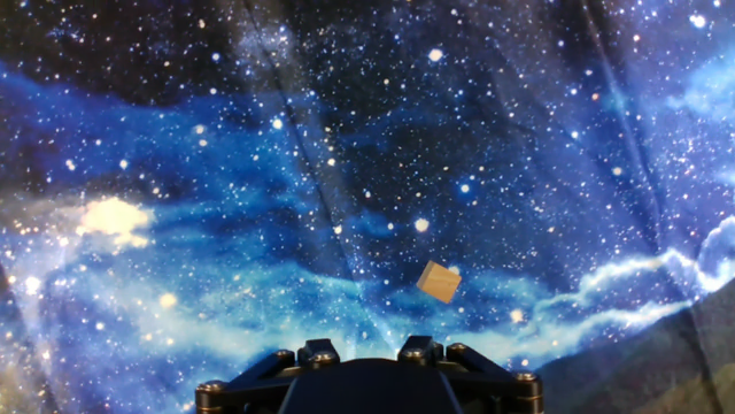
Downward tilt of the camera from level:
87 deg
